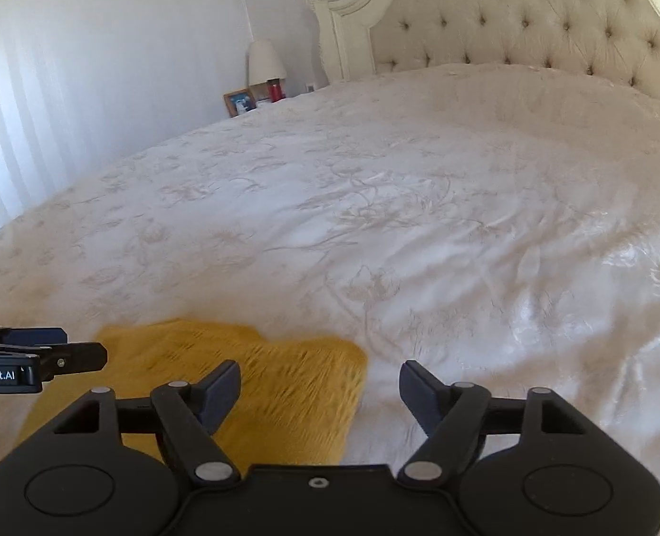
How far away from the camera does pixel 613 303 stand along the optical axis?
20.9 cm

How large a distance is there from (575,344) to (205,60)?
76.59 inches

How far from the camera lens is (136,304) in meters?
0.305

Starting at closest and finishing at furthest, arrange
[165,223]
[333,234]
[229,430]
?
[229,430], [333,234], [165,223]

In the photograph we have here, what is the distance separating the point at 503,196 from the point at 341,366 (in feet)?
1.075

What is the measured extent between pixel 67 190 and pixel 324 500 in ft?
3.248

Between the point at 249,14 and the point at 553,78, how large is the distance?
1659 millimetres

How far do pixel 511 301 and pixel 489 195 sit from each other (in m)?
0.203

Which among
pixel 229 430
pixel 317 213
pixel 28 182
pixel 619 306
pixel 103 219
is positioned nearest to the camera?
pixel 229 430

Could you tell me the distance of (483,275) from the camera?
264 millimetres

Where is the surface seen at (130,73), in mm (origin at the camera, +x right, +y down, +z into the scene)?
(-914, -923, 1276)

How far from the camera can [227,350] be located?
19.7 cm

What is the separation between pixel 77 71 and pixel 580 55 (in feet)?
6.422

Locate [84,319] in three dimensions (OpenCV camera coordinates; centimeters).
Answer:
(-25.4, 4.9, 30.0)

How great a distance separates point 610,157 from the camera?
447mm

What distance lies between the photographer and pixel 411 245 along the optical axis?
312 mm

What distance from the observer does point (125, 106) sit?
4.311ft

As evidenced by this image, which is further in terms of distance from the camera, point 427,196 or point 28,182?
point 28,182

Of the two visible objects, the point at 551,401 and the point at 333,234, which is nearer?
the point at 551,401

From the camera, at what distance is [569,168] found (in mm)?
431

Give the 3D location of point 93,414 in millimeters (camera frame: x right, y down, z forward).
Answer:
(-62, 37, 72)

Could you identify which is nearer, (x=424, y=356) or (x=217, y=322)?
(x=424, y=356)

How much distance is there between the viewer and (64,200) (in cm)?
68.1
